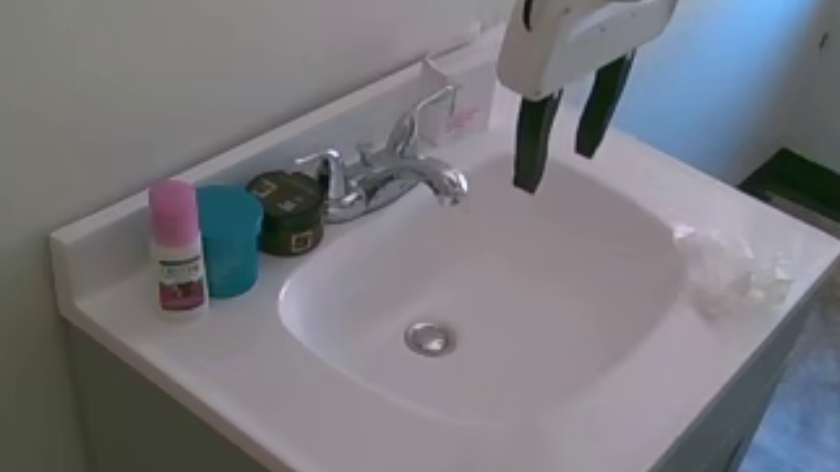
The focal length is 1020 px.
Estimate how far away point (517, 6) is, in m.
0.67
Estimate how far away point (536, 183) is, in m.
0.78
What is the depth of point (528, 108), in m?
0.74
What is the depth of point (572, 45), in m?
0.69
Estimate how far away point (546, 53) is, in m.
0.67
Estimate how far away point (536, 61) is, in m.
0.67
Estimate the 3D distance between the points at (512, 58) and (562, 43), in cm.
3.4
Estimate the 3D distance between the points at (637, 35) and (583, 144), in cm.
10.6
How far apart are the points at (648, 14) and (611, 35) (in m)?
0.05
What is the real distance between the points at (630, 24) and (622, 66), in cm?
4.9
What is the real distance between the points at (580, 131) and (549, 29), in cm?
18.9
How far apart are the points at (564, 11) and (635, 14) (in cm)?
11.3
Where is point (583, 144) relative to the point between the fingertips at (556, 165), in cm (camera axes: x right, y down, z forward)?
2.4, -2.1, 2.4
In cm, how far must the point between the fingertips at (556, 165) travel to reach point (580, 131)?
4.3
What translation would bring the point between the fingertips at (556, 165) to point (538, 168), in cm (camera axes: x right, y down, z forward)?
-1.8, 1.1, -5.3
